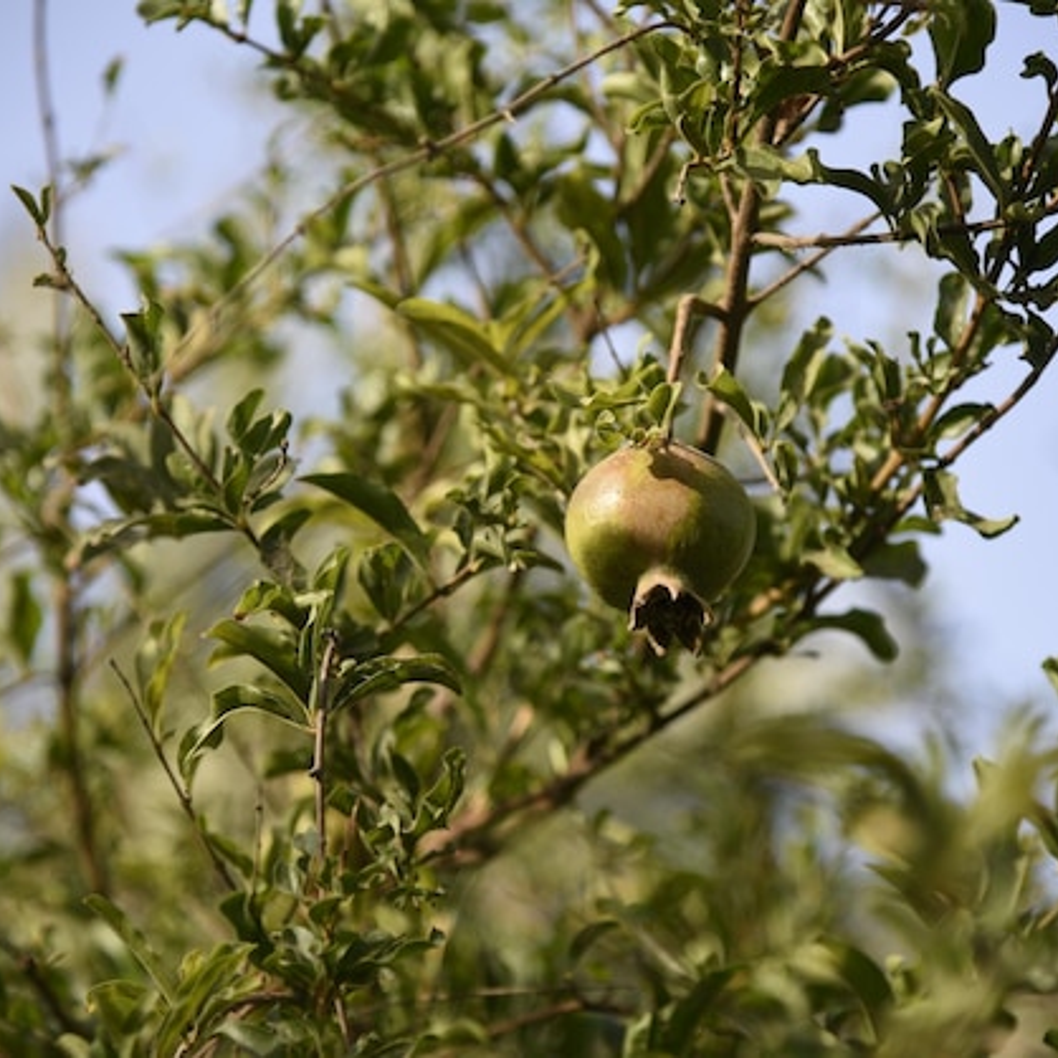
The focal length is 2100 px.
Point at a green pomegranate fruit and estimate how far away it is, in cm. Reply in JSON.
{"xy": [661, 537], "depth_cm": 73.9}
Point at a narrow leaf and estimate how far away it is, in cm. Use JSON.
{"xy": [378, 510], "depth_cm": 84.7}
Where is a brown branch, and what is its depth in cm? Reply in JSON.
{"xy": [175, 783], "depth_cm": 76.8}
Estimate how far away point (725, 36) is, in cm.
76.5
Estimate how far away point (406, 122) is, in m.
1.037
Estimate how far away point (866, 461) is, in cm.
87.5
